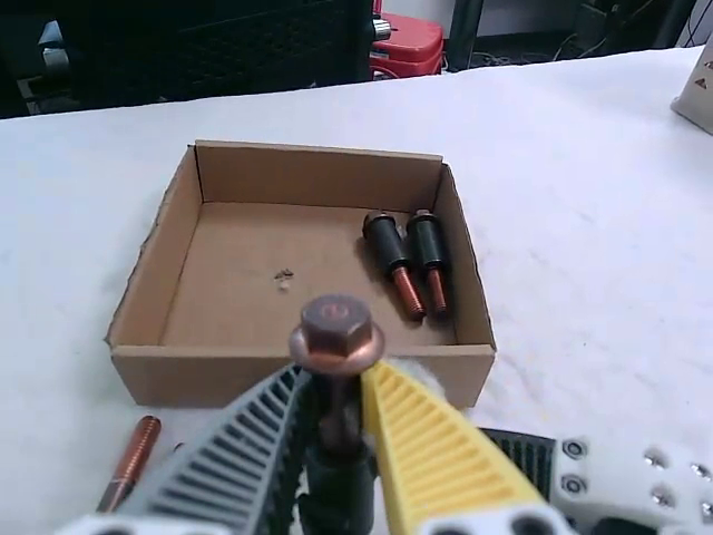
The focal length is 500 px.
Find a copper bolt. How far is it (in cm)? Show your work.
Location: (402, 279)
Edge pixels: (397, 267), (419, 320)
Apparent size = √((419 − 397)² + (320 − 267)²) = 57 px
True size ≈ 3.5 cm
Depth = focal length × true size / apparent size = 500 × 3.5 / 57 = 30.7 cm
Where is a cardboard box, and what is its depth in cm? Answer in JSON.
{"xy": [204, 322], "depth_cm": 27.4}
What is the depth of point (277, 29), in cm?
79.3
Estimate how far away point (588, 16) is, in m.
1.667
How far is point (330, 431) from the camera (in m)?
0.123
